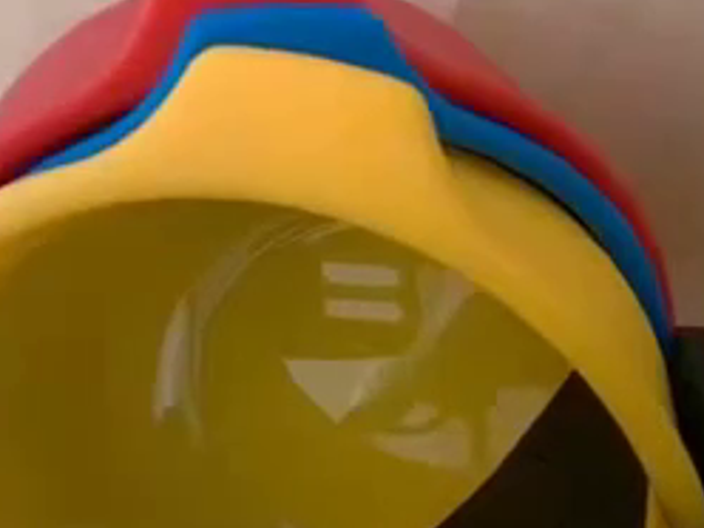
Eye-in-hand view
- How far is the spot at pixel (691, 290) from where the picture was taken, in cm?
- 14.2 cm
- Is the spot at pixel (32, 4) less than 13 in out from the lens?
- yes
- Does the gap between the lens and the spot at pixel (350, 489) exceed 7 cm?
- yes
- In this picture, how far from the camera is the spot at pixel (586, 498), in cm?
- 6.4 cm
